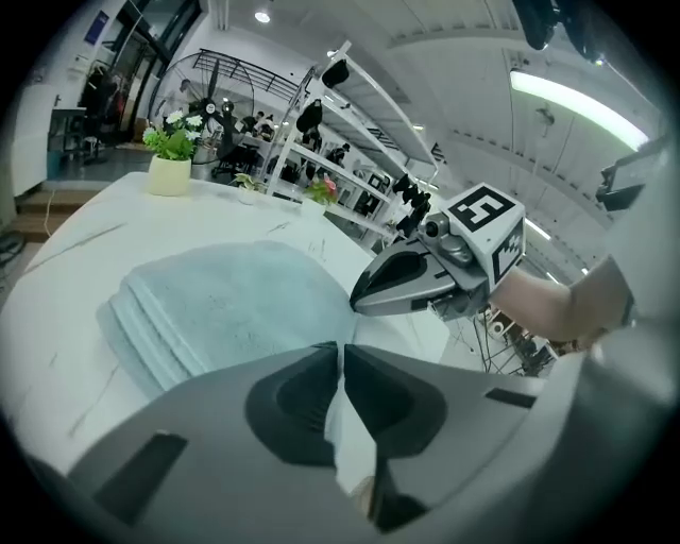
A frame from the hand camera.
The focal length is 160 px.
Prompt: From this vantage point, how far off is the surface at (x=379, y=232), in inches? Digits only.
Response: 87.6

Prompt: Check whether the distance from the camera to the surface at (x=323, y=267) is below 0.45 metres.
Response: yes

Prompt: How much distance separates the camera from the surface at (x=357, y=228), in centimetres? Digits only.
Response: 320.1

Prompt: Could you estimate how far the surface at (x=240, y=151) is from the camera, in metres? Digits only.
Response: 1.777

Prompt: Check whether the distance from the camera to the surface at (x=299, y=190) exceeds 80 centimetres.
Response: yes

